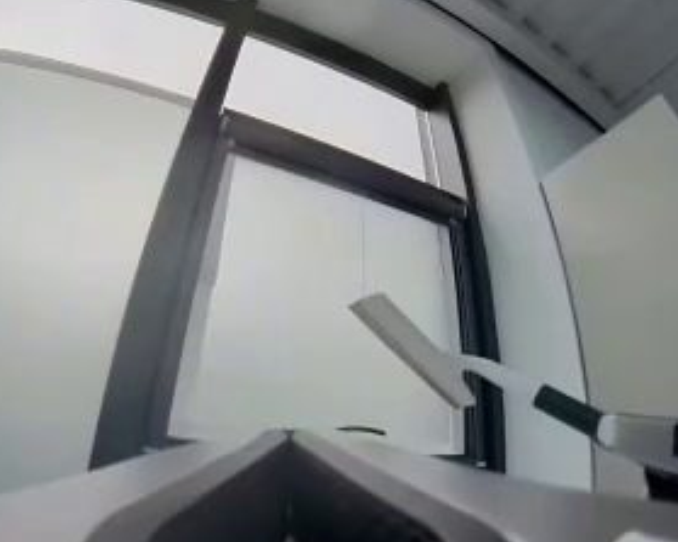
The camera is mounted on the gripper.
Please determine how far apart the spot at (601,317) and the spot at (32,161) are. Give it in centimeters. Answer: 137 centimeters.
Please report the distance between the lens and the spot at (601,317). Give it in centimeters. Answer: 78 centimeters.
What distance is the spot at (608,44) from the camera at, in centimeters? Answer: 152 centimeters.
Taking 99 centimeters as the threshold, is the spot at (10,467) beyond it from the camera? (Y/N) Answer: N.
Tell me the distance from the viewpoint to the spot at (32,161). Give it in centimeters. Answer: 65 centimeters.
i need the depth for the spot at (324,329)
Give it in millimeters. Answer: 879 millimeters.
